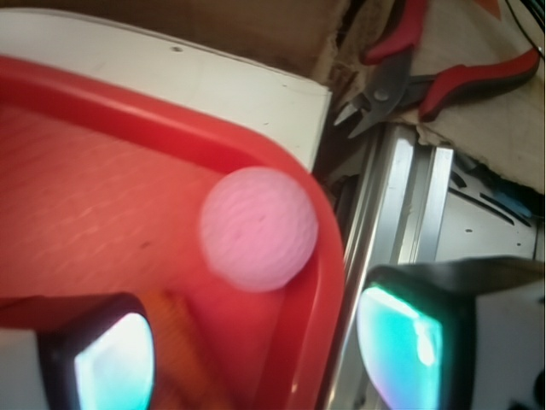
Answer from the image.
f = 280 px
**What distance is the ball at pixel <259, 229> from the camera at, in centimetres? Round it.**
9 centimetres

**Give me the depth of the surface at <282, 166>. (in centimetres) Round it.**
11 centimetres

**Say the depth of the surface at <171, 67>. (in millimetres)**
131 millimetres

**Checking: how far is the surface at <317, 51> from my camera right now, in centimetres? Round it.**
13 centimetres

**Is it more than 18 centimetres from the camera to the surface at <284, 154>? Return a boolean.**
false

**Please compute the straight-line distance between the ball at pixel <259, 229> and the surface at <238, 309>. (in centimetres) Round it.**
4 centimetres

